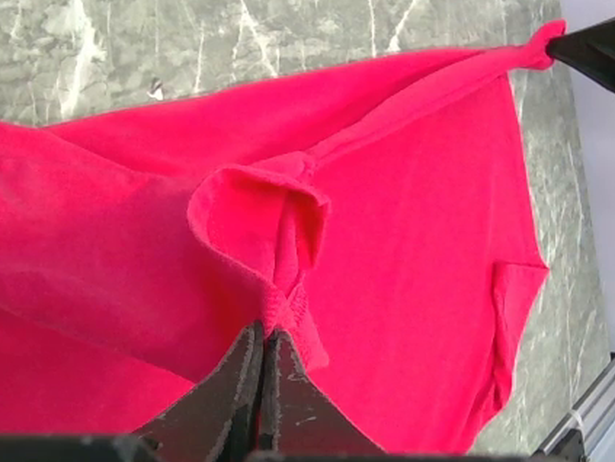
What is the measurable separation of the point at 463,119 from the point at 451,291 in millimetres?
161

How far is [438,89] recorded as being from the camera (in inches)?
19.01

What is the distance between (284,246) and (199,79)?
17.0 centimetres

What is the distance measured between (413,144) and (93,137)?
0.279 meters

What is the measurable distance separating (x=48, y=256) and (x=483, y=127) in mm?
453

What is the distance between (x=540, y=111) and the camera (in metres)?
0.668

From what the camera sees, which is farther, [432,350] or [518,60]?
[518,60]

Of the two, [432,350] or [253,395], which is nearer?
[253,395]

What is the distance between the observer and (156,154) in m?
0.306

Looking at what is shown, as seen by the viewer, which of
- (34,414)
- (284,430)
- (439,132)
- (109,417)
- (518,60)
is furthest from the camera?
(518,60)

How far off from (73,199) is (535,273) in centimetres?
50.1

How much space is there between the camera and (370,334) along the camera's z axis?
0.426 meters

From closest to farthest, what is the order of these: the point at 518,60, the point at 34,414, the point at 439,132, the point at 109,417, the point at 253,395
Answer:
the point at 253,395
the point at 34,414
the point at 109,417
the point at 439,132
the point at 518,60

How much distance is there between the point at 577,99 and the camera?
74.6 centimetres

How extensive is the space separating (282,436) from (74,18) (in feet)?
0.911

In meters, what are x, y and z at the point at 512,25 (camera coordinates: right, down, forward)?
(0.221, -0.221, 0.634)

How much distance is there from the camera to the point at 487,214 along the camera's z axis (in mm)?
557

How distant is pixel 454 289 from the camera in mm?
506

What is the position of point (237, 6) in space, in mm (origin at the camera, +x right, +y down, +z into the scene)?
(-44, -140, 366)

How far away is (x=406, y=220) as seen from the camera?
1.534ft

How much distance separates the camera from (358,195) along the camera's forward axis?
1.408 ft

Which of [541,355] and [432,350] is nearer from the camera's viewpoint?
[432,350]

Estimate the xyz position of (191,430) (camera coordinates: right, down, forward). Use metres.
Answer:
(-0.017, 0.029, 0.079)
